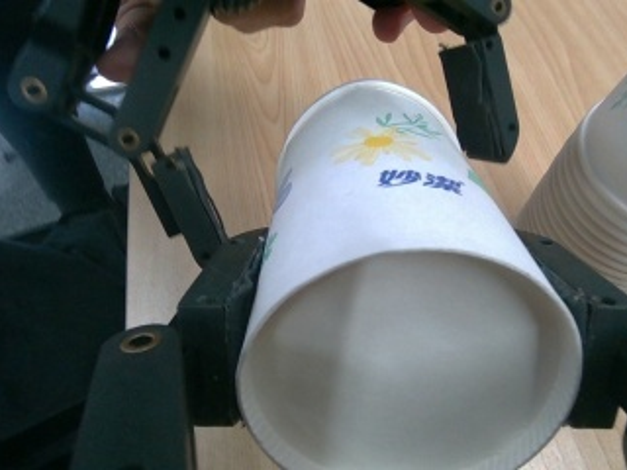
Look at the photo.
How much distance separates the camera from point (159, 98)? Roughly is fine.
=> around 115mm
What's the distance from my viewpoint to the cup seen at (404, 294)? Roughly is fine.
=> around 73mm
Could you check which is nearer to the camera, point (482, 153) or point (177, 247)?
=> point (482, 153)
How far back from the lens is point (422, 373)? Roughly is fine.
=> around 78mm
